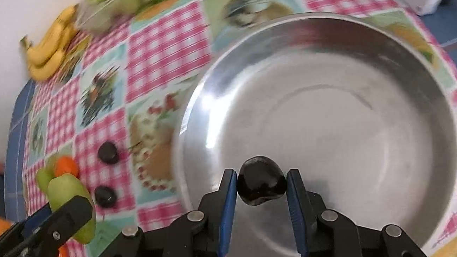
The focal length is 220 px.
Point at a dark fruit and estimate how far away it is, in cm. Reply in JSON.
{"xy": [261, 185], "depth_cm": 11.1}
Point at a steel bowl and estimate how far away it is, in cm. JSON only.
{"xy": [436, 97], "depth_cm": 13.6}
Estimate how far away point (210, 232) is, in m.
0.071
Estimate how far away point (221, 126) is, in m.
0.191
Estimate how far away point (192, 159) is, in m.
0.164
